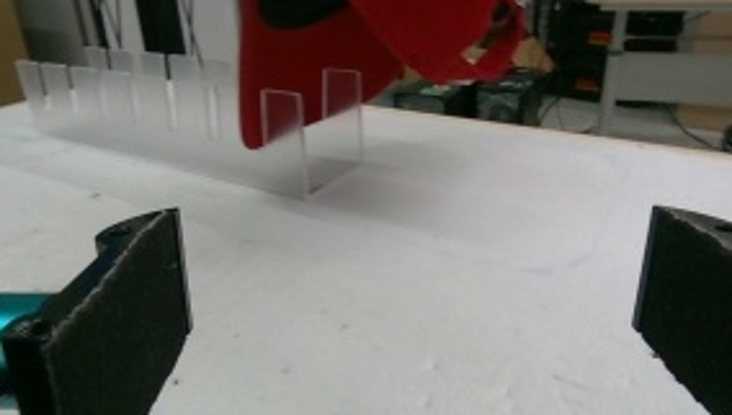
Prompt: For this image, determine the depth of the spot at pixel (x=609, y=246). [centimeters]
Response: about 28.3 cm

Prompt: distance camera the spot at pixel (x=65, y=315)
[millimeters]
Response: about 65 mm

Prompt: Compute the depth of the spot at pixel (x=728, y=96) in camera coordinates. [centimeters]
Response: about 167.4 cm

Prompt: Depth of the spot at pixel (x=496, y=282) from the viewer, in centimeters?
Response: about 25.7 cm

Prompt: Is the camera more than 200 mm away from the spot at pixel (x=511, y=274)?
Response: yes

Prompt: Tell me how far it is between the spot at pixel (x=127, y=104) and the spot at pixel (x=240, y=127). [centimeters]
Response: about 11.3 cm

